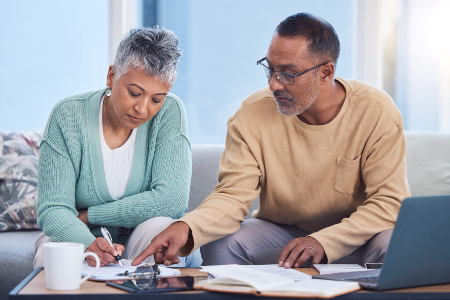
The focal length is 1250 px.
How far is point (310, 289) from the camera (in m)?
3.433
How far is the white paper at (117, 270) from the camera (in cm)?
363.0
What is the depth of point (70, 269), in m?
3.452
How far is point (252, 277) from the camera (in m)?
3.485
